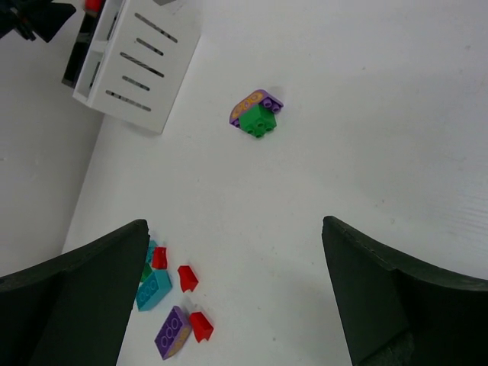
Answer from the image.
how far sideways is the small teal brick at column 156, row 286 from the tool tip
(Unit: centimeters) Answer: My estimate is 12.1 cm to the left.
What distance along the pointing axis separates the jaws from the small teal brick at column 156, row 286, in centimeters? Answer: Around 8.4 cm to go.
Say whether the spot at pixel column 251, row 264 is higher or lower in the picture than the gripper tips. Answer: The spot at pixel column 251, row 264 is lower in the picture.
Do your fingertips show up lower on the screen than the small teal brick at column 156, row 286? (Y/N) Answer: N.
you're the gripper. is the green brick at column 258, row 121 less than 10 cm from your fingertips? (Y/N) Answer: N
